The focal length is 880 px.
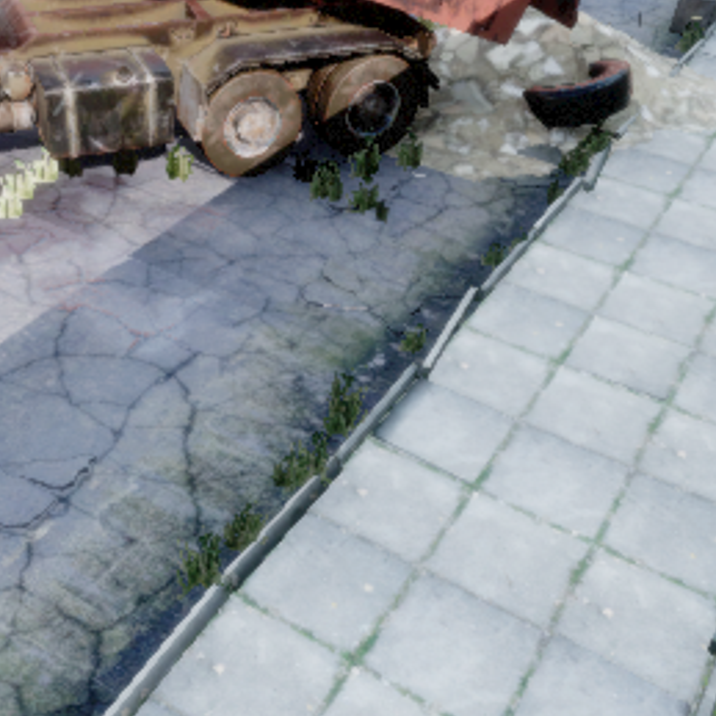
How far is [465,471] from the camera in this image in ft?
24.5

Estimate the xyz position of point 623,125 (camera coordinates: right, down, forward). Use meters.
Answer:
(3.43, -3.03, 12.90)

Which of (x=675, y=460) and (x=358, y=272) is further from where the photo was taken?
(x=358, y=272)

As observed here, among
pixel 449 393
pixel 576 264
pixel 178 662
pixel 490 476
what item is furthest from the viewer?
pixel 576 264

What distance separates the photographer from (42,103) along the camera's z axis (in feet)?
30.9

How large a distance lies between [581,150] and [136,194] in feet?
19.1

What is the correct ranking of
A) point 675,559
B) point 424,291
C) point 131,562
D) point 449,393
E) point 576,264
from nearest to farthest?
point 131,562 < point 675,559 < point 449,393 < point 424,291 < point 576,264

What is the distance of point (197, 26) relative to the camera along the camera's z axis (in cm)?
1027

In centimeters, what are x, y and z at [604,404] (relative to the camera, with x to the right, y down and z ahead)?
(215, 47, 840)

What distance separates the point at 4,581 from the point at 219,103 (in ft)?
20.5

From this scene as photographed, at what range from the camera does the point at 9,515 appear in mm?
6409

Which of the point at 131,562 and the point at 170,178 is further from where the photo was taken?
the point at 170,178

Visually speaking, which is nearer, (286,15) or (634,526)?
(634,526)

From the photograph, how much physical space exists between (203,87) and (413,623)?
6493mm

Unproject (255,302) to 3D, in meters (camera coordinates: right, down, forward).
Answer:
(-1.08, -0.53, 9.04)

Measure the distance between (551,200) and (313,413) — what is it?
4.92 metres

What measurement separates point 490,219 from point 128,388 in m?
5.04

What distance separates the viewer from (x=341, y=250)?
32.8ft

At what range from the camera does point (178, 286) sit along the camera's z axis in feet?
29.9

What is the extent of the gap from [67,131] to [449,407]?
4.96 m

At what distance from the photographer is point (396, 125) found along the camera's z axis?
1157cm

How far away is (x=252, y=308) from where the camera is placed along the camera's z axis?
8.96 meters

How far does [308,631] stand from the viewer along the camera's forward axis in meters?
6.03
